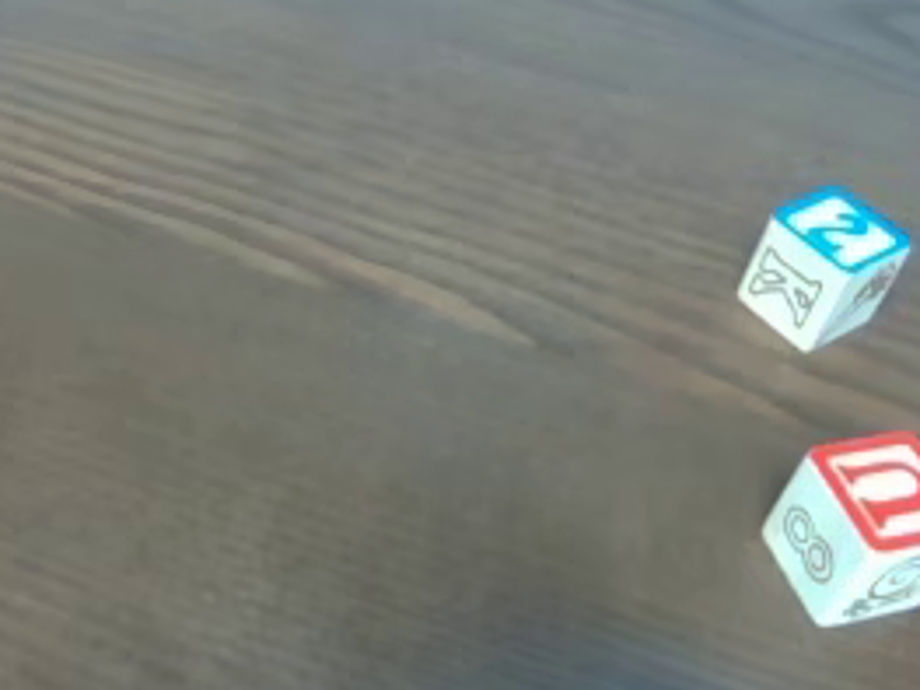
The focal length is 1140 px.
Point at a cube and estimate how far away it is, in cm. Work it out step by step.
Pixel: (834, 250)
Edge pixels: (777, 327), (869, 204)
Apparent size = sqrt((869 - 777)**2 + (327 - 204)**2) = 154 px
Real size ~ 4.2 cm
Depth = focal length * real size / apparent size = 1140 * 4.2 / 154 = 31.1 cm
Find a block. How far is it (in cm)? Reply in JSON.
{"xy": [876, 527], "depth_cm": 24.5}
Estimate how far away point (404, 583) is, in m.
0.260
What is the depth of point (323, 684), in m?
0.241
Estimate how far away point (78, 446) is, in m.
0.278
